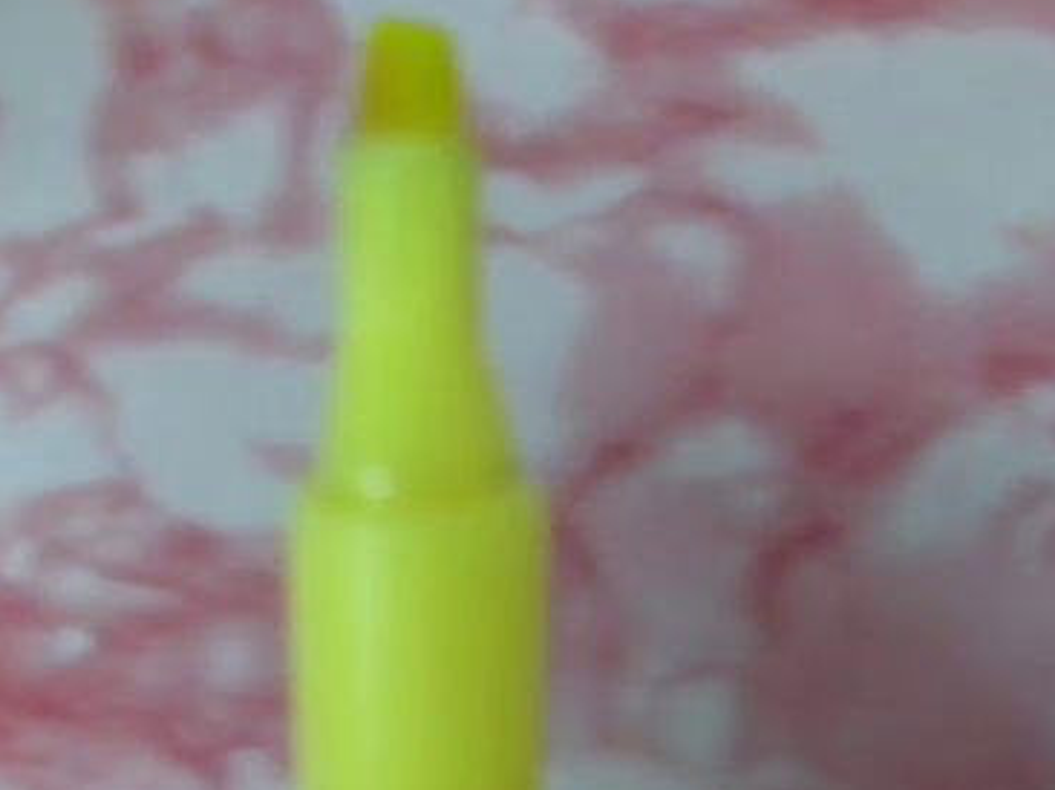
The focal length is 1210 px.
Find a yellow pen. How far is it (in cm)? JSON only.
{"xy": [419, 612], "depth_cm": 6.7}
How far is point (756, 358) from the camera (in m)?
0.19
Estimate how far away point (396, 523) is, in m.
0.07
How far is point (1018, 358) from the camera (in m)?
0.18
